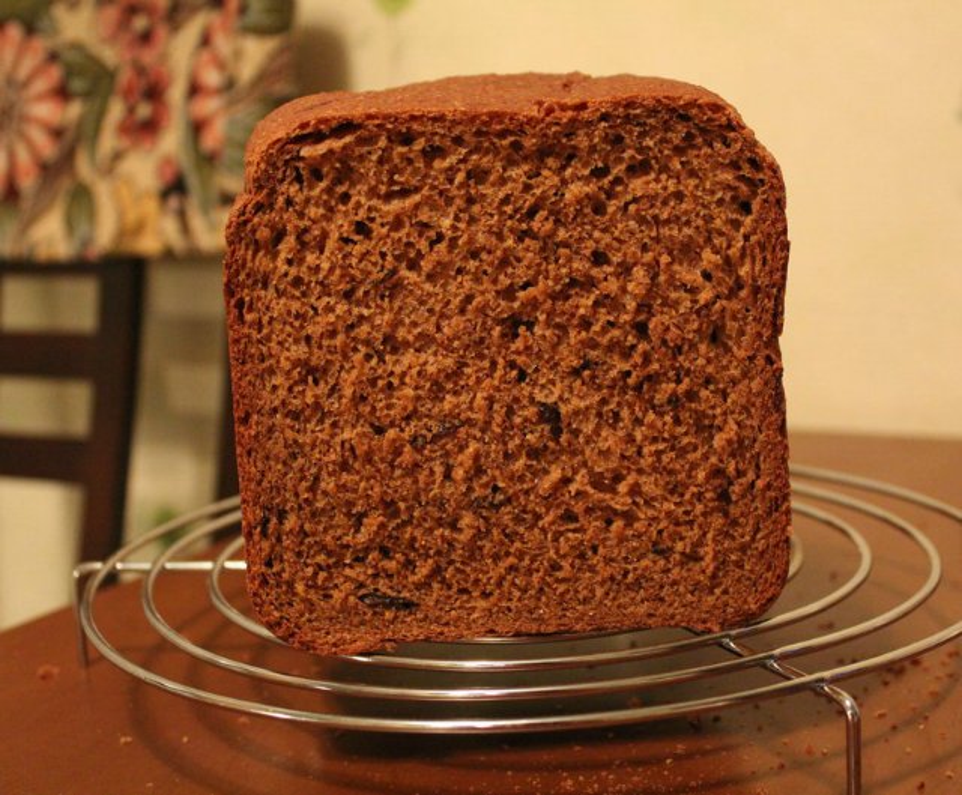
The span of the dark rye bread seen at column 510, row 364 from edge to edge is 5.5 in.
The rack leg seen at column 77, row 603 lies at a distance from the dark rye bread seen at column 510, row 364 of about 5.1 in.
Taking its longest dimension, the rack leg seen at column 77, row 603 measures about 1.1 in.
Seen from the camera, the dark rye bread seen at column 510, row 364 lies at a depth of 14.2 in.
